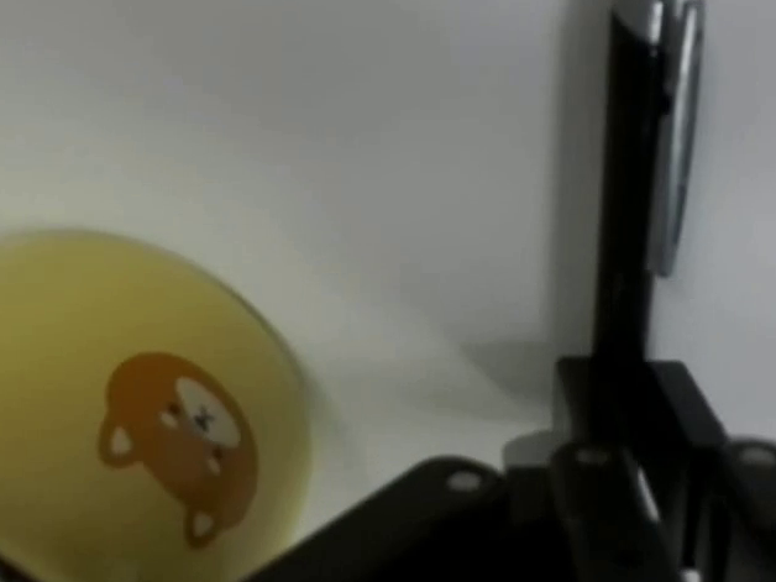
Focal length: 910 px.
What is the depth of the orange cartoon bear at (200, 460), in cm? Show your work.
Physical size: about 2.9 cm
Endpoints: (112, 374), (248, 507)
Size in the image = sqrt((248 - 112)^2 + (507 - 374)^2) = 190 px
Depth = focal length * physical size / size in the image = 910 * 2.9 / 190 = 13.9 cm
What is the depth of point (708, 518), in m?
0.130
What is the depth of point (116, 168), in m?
0.170
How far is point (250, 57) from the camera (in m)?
0.158
